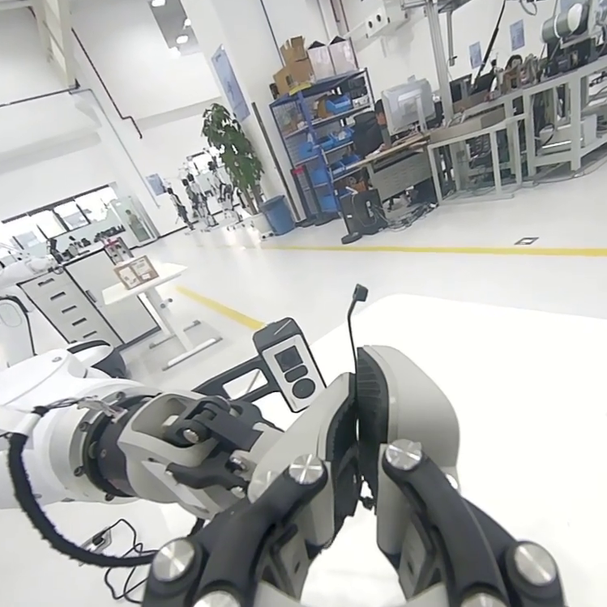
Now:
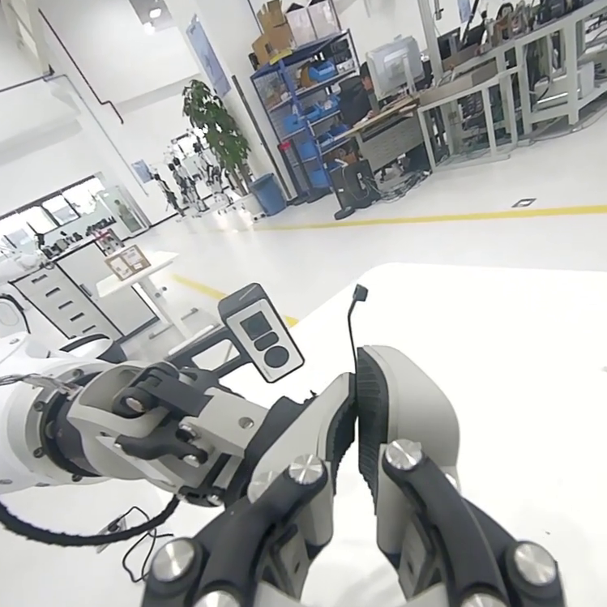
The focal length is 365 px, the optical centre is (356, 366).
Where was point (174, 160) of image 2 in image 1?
[188, 175]
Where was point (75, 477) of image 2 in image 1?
[108, 496]
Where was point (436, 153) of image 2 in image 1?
[443, 187]
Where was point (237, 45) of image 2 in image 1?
[259, 75]
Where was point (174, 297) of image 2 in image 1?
[179, 309]
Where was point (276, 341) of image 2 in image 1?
[305, 374]
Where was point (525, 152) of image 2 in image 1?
[529, 193]
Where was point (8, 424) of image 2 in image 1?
[51, 441]
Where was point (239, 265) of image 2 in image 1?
[245, 281]
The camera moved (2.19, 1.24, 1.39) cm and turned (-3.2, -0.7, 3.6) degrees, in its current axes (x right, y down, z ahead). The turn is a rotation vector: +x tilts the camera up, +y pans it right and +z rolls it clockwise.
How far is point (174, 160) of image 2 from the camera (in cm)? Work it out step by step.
In image 1: (188, 175)
Lens distortion: small
With the camera's turn undone = (188, 175) rotated by (3.2, 0.7, -3.6) degrees = (176, 161)
Parallax in x = 176 - 174 = 2 px, too small to triangulate
Estimated depth: about 536.7 cm
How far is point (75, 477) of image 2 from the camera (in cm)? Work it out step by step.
In image 1: (108, 496)
Lens distortion: small
With the camera's turn undone = (108, 496) rotated by (3.2, 0.7, -3.6) degrees = (127, 487)
Parallax in x = 127 - 75 = 52 px
Pixels from centre = 127 - 356 = -229 px
Depth = (focal length * move right - pixels from centre * move ahead) / parallax = (365 * 2.19 - (-229) * 1.39) / 52 = (799.35 - (-318.31)) / 52 = 1117.66 / 52 = 21.5 cm
